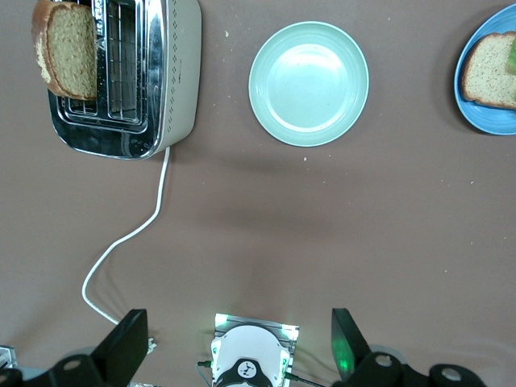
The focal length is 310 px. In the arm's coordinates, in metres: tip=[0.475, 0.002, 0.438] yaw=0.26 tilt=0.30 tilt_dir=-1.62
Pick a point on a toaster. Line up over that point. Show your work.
Toaster: pixel (147, 43)
Where the gripper would land: (276, 142)
Gap right in the image: about -0.145 m
Gap up in the image: about 0.155 m
Image right, in the arm's axes = (cos(yaw), sin(yaw)) = (cos(0.26), sin(0.26)) = (0.966, 0.257)
Image up, in the arm's axes = (-sin(yaw), cos(yaw)) = (-0.257, 0.966)
Move = gap right * image right + gap up * image up = -0.145 * (0.966, 0.257) + 0.155 * (-0.257, 0.966) = (-0.180, 0.112) m
New position = tip + move = (0.475, 0.002) + (-0.180, 0.112) = (0.295, 0.114) m
Distance to move = sqrt((-0.180)^2 + 0.112^2) = 0.212 m
Lined up already (within 0.02 m)? 0.212 >= 0.02, so no
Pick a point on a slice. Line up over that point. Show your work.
Slice: pixel (63, 26)
Where the gripper would land: (276, 142)
Gap right in the image: about -0.228 m
Gap up in the image: about 0.173 m
Image right, in the arm's axes = (cos(yaw), sin(yaw)) = (cos(0.26), sin(0.26)) = (0.966, 0.257)
Image up, in the arm's axes = (-sin(yaw), cos(yaw)) = (-0.257, 0.966)
Move = gap right * image right + gap up * image up = -0.228 * (0.966, 0.257) + 0.173 * (-0.257, 0.966) = (-0.265, 0.109) m
New position = tip + move = (0.475, 0.002) + (-0.265, 0.109) = (0.210, 0.111) m
Distance to move = sqrt((-0.265)^2 + 0.109^2) = 0.287 m
Lined up already (within 0.02 m)? 0.287 >= 0.02, so no
